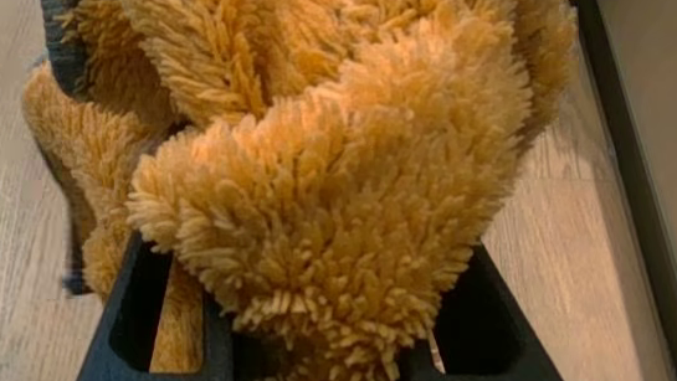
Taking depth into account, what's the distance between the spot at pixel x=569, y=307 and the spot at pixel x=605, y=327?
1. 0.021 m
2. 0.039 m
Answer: 2.
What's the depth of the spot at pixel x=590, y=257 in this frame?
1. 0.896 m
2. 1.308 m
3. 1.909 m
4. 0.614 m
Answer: 1.
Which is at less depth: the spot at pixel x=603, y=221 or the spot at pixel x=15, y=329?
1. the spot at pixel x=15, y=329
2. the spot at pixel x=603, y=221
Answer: 1.
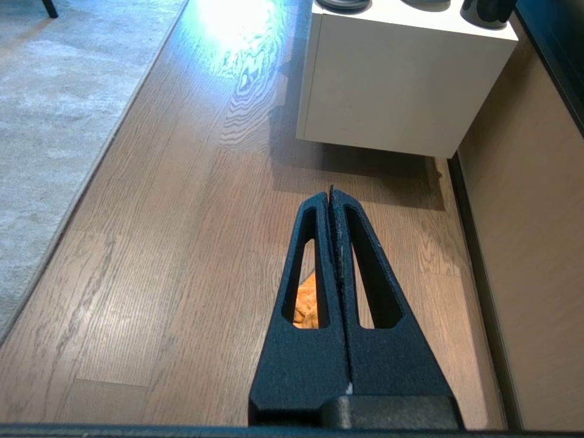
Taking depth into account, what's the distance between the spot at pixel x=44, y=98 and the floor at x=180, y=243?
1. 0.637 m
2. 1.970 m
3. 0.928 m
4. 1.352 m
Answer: 1.
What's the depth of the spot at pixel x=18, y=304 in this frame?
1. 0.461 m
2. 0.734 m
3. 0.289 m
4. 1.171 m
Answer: 2.
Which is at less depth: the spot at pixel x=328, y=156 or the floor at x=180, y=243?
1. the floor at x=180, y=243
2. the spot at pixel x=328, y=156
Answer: 1.
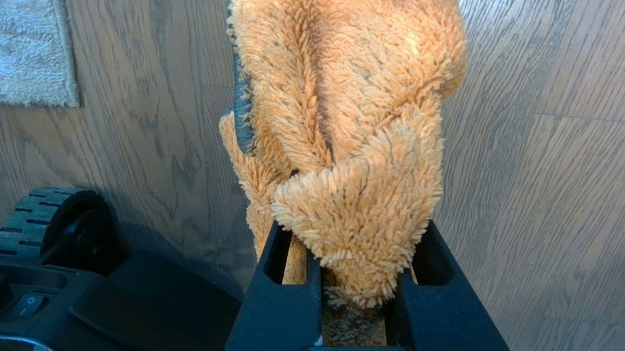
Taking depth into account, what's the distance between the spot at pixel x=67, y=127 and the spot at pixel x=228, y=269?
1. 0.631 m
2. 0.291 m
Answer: 2.
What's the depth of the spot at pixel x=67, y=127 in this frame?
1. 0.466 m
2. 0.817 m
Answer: 1.
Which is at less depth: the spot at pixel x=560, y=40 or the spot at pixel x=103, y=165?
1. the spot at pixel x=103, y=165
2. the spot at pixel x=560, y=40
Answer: 2.
